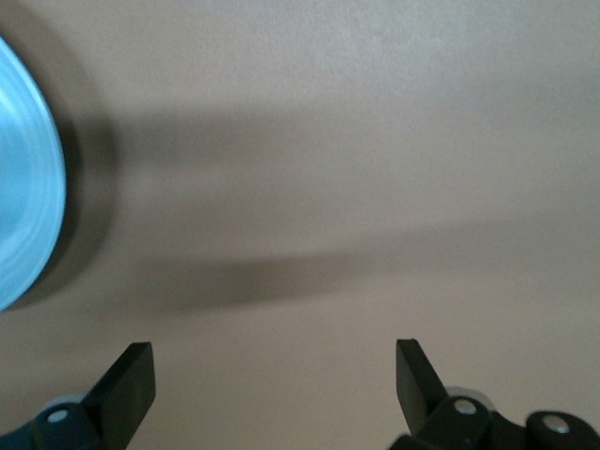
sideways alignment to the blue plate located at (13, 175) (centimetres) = 14.6 to the left
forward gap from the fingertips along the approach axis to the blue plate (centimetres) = 6.8
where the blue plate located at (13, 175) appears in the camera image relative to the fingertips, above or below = above
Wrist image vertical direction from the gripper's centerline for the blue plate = up
